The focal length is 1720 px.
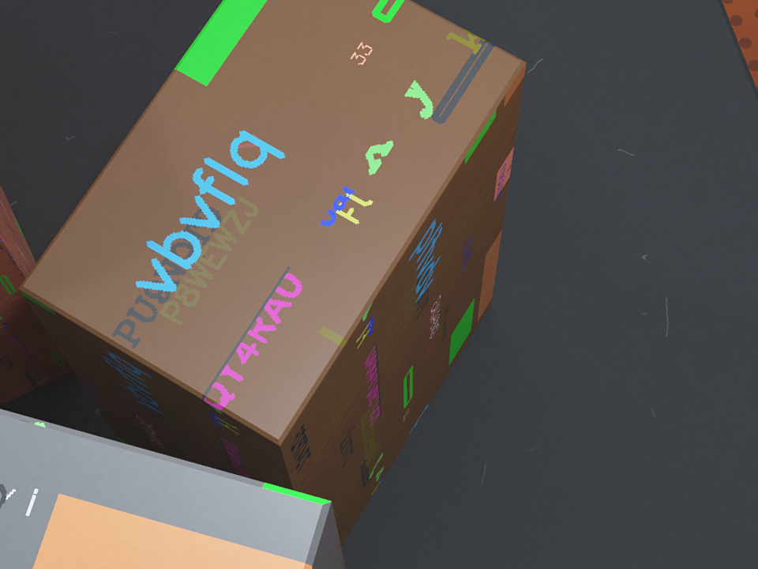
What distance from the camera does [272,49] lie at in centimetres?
35.5

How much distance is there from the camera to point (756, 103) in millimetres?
525

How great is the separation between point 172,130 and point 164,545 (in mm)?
164

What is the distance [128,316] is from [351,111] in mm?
61

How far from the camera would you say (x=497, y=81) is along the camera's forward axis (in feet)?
1.15

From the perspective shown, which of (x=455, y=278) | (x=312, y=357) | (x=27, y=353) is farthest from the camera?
(x=27, y=353)

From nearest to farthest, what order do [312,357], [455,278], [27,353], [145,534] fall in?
1. [145,534]
2. [312,357]
3. [455,278]
4. [27,353]

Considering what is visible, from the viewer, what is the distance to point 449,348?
47.3 centimetres

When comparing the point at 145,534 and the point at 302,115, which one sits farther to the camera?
the point at 302,115

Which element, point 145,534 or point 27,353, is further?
point 27,353

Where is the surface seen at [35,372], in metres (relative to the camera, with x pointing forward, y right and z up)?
(0.486, -0.097, -0.025)

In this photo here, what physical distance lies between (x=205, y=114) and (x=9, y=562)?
0.545 ft

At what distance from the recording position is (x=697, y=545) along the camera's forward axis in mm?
481

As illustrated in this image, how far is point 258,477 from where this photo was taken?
37.9cm

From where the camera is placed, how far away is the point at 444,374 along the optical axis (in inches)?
19.31

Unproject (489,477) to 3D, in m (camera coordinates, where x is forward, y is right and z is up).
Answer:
(0.489, 0.031, -0.055)

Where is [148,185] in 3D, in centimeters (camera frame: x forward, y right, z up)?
(34.5, -4.6, 2.0)

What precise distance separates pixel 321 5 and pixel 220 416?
88 millimetres

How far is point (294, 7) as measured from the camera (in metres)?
0.36

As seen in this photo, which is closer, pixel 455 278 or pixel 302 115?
pixel 302 115

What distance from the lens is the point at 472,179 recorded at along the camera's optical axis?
14.48 inches

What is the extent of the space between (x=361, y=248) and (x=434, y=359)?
0.401ft

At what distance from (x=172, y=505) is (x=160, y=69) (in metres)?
0.35
